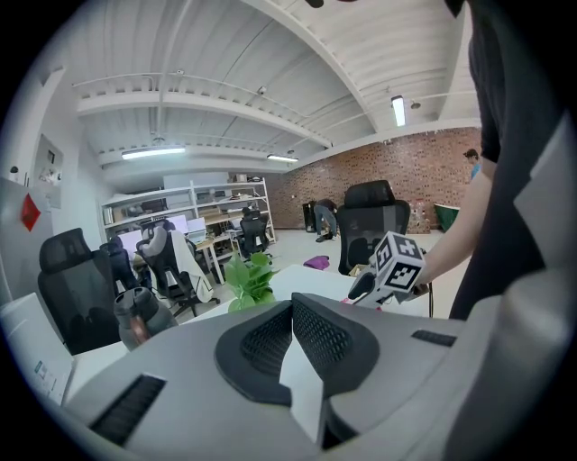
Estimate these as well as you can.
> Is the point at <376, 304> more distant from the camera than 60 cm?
no
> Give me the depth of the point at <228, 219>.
approximately 301 cm
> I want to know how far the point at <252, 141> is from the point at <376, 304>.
approximately 400 cm
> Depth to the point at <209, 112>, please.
approximately 168 cm
